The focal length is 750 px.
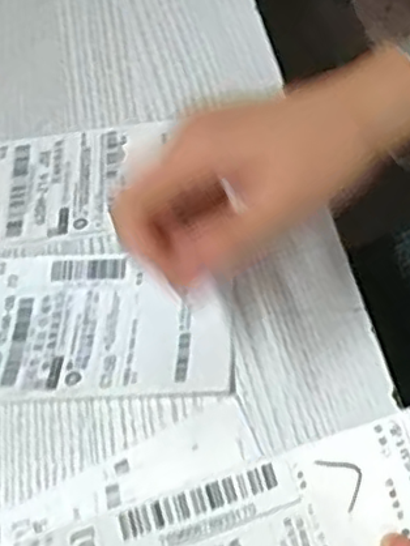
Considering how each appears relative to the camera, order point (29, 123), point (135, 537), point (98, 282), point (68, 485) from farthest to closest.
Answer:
point (29, 123) > point (98, 282) > point (68, 485) > point (135, 537)

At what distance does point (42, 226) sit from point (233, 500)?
0.21 metres

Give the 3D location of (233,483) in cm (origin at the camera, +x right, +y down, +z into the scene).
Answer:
(1.0, 6.7, 25.4)

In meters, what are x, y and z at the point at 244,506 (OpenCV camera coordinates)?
(0.013, 0.073, 0.252)

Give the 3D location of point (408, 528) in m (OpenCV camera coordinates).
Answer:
(0.067, 0.083, 0.254)

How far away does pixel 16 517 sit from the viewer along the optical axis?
34.6 cm

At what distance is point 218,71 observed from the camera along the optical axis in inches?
17.86

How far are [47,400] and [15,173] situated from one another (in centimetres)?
14.0

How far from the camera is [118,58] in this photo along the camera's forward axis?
47.1 centimetres

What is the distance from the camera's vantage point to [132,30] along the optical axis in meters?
0.48

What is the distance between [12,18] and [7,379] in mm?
259

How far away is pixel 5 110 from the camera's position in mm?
461

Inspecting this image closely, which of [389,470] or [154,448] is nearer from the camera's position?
[389,470]

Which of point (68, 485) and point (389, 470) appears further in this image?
point (68, 485)

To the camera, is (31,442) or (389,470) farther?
(31,442)

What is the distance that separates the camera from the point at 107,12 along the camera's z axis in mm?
496

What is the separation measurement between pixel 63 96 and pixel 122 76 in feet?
0.12

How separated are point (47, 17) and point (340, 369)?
0.31 m

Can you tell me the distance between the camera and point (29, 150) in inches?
17.45

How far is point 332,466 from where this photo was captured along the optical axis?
25.9cm

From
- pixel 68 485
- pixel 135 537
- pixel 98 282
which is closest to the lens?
pixel 135 537

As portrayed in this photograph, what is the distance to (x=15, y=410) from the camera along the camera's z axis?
0.37 metres

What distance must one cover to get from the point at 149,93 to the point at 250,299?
157 mm
